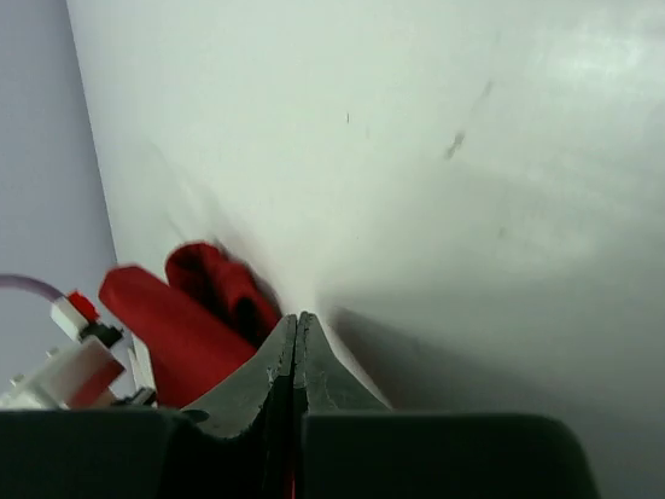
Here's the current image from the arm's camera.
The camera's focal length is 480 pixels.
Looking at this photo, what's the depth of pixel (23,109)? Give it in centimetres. 60.7 cm
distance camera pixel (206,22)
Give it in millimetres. 196 mm
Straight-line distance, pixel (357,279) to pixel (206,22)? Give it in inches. 5.2 in
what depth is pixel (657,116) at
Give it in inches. 2.5 in
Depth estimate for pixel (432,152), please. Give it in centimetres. 9.9 cm
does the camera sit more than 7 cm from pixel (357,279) yes
